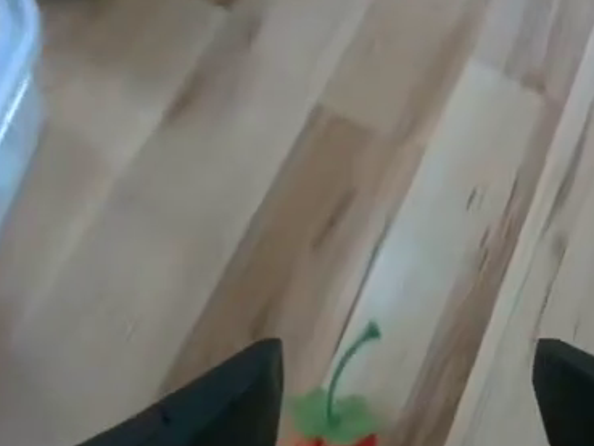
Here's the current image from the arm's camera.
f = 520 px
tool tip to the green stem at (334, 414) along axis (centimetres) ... 4.2
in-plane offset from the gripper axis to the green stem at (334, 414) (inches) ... left by 0.9 and down by 1.6
